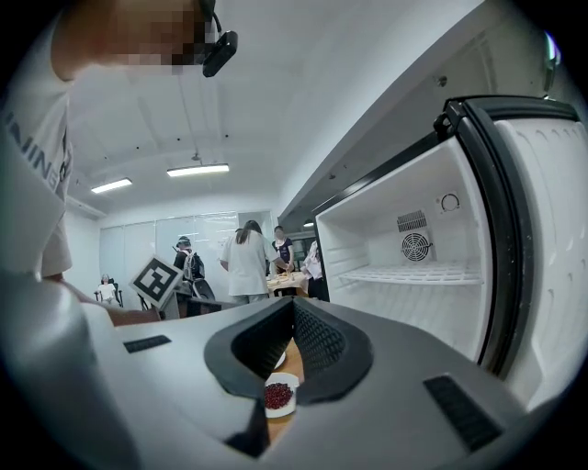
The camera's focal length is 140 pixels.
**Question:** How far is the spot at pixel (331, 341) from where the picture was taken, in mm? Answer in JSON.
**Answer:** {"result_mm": 62}

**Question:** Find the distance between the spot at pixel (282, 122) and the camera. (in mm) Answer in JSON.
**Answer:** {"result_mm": 2410}

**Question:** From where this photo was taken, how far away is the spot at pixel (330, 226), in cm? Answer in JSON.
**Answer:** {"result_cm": 43.2}

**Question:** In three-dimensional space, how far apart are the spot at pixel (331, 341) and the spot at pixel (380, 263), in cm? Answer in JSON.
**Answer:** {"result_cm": 47.1}

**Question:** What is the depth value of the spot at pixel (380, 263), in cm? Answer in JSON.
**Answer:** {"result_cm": 43.2}

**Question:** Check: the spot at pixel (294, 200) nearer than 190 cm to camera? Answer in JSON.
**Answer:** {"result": false}

